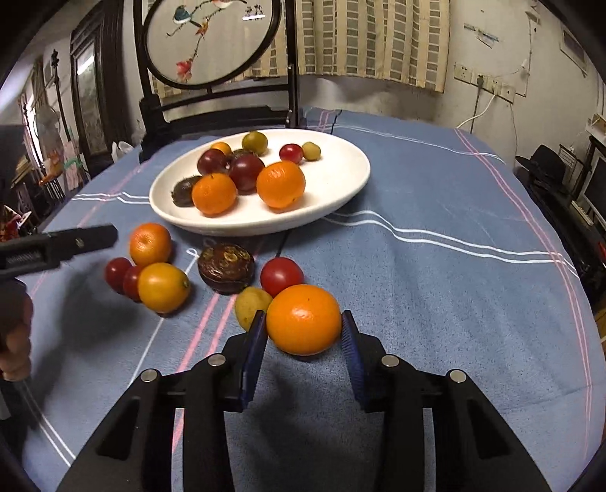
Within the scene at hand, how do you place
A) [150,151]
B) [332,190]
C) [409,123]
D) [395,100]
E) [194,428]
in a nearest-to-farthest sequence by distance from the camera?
[194,428] → [332,190] → [150,151] → [409,123] → [395,100]

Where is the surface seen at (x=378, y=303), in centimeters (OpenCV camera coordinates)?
(5.1, 3.2, 15.4)

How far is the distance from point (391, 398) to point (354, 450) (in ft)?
0.221

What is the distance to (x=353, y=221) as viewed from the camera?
21.4 centimetres

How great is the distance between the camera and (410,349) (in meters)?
0.129

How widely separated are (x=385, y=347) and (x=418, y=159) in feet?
1.041

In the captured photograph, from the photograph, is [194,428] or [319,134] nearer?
[194,428]

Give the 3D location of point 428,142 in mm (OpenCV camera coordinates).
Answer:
(254, -237, 389)

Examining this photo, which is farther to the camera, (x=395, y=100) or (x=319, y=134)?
(x=395, y=100)

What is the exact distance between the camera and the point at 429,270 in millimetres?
171

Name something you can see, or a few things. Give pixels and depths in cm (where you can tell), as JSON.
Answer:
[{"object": "yellow fruit", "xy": [251, 304]}, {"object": "white oval plate", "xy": [341, 196], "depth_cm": 18.2}, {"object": "round embroidered screen", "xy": [211, 42]}, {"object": "dark brown fruit", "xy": [226, 268], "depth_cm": 15.5}, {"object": "red tomato", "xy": [280, 275], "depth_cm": 14.6}, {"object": "small orange", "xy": [304, 319], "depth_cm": 10.7}]

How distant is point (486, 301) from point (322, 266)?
14.2cm

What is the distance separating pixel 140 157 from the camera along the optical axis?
1.273 ft

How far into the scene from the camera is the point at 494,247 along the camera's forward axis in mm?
184

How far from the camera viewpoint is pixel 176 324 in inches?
5.80

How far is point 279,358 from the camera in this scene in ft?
0.432

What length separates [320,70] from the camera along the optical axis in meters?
0.763

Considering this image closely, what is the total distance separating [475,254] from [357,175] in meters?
0.146
